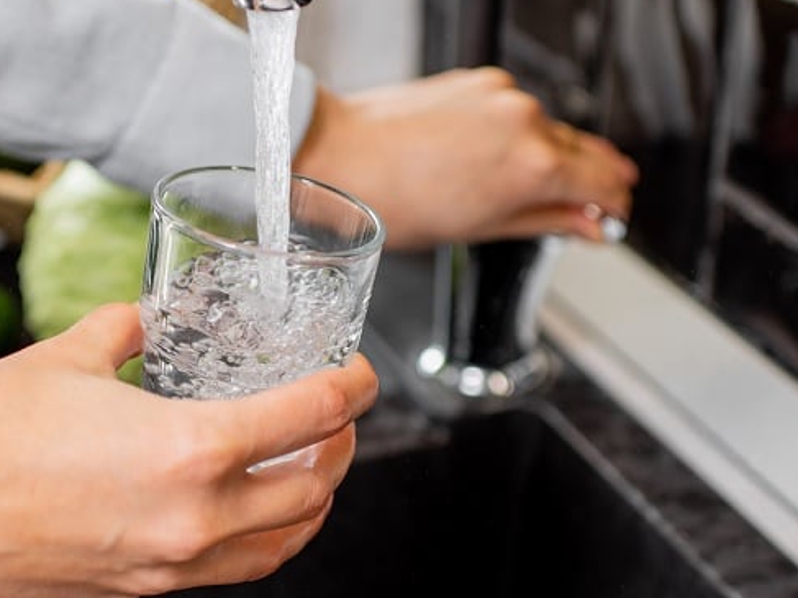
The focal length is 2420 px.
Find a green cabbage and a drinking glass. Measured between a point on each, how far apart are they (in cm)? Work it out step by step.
Green cabbage: pixel (82, 249), depth ≈ 111.4 cm
Drinking glass: pixel (251, 284), depth ≈ 85.4 cm
Gap in the image plane ≈ 7.8 cm
Depth gap = 111.4 - 85.4 = 26.0 cm
Straight-line distance = √(gap in the image plane² + depth gap²) = √(7.8² + 26.0²) = 27.1 cm
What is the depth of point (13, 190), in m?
1.212
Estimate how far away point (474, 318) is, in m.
1.127
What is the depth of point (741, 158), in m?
1.106
